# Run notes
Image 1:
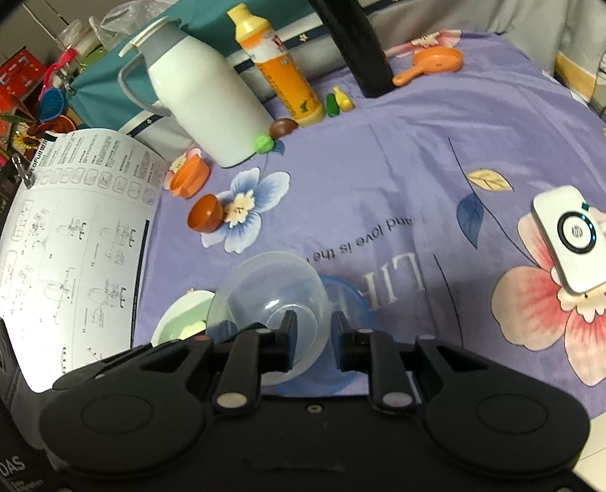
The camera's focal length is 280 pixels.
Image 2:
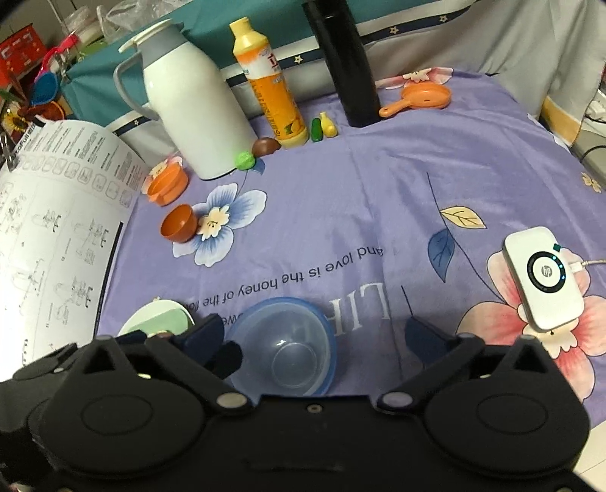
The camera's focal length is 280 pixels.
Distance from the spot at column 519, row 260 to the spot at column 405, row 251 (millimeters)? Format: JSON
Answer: {"answer_mm": 116}
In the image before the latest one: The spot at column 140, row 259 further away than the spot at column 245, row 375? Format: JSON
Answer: {"answer": true}
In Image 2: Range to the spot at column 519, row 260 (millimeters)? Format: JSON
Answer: {"answer_mm": 205}
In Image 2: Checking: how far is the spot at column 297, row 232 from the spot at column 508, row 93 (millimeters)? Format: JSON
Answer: {"answer_mm": 476}
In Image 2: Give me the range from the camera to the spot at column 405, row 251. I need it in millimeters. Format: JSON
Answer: {"answer_mm": 272}
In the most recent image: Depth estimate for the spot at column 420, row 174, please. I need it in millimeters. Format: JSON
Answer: {"answer_mm": 326}
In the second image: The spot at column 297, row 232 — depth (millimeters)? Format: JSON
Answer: {"answer_mm": 341}
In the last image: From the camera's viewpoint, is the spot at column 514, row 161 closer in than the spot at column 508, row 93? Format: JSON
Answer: {"answer": true}
